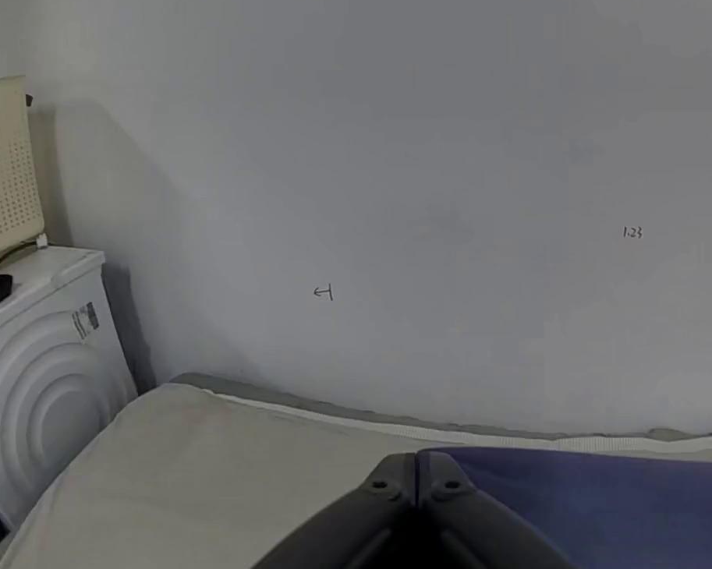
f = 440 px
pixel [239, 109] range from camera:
89.5 cm
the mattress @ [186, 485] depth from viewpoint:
78.3 cm
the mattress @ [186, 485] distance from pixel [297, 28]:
91.9 cm
